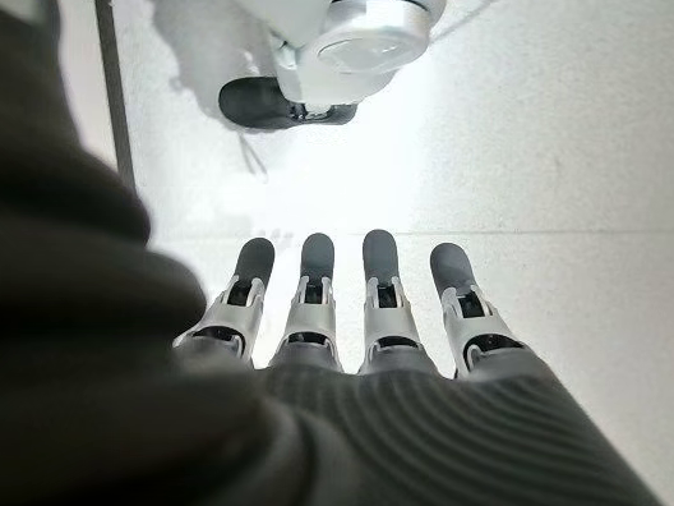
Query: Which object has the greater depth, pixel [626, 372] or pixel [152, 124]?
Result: pixel [626, 372]
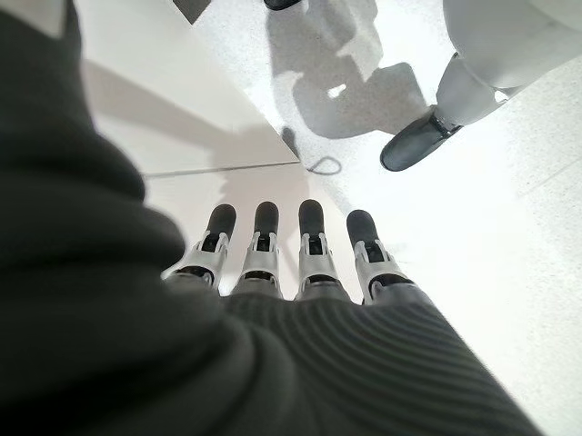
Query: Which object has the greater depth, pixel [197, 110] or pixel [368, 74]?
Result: pixel [368, 74]
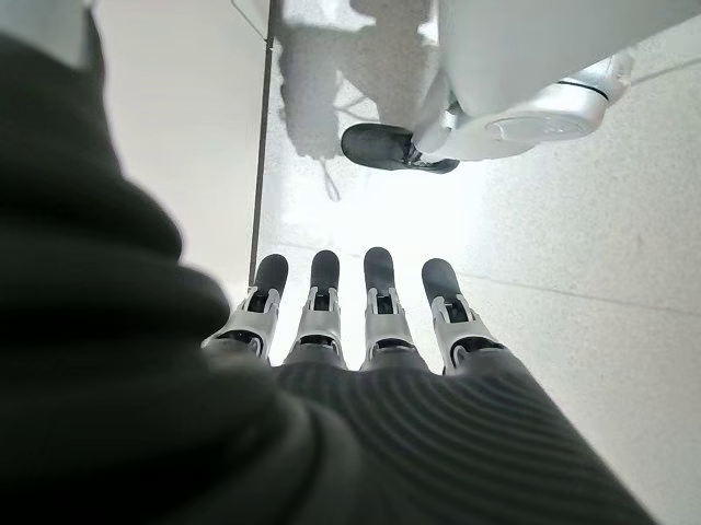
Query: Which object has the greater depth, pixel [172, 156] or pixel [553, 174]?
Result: pixel [553, 174]
